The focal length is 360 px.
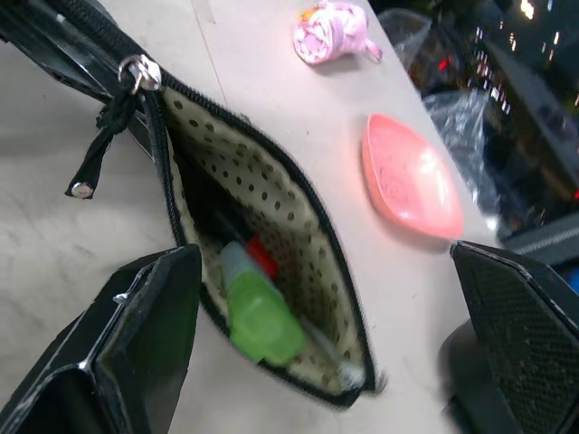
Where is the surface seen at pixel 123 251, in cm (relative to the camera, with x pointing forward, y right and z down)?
(20.6, -9.4, 2.0)

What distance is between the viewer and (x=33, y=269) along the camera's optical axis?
0.580ft

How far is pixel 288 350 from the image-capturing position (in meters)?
0.137

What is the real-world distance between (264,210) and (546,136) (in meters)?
1.004

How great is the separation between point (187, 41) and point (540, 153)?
91.7 cm

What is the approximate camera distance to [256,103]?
33.9 centimetres

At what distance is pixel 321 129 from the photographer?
38.5cm

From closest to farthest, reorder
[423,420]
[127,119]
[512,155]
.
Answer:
[127,119] < [423,420] < [512,155]

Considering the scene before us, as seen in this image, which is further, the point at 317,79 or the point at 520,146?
the point at 520,146

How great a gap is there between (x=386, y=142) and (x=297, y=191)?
0.998 ft

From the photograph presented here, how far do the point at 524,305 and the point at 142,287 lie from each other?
0.075 meters

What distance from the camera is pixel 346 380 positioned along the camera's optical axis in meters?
0.152

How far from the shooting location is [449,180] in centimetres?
43.7

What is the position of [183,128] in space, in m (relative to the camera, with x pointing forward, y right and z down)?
(0.145, -0.042, -0.036)

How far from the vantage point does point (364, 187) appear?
1.259ft

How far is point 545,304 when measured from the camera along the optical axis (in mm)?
65

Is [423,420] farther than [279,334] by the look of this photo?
Yes
